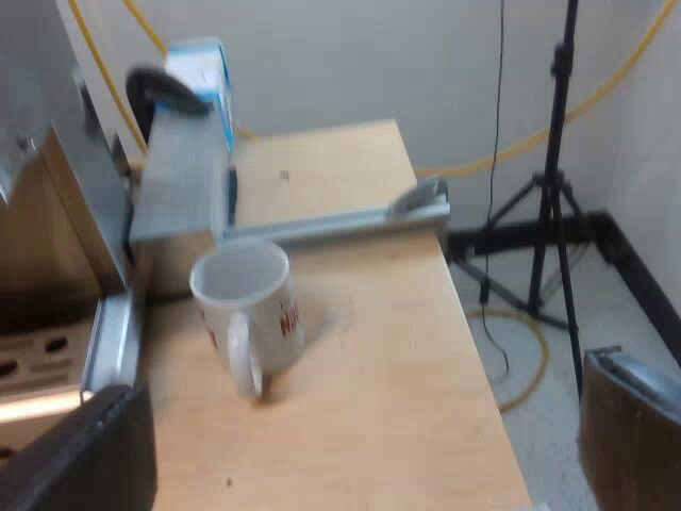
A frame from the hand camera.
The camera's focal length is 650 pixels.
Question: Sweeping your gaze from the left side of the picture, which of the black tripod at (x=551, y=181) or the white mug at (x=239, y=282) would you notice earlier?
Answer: The white mug

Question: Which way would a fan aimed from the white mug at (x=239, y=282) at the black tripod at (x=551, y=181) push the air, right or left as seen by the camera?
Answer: Right

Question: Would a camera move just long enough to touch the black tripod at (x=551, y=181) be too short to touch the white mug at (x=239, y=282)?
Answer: No

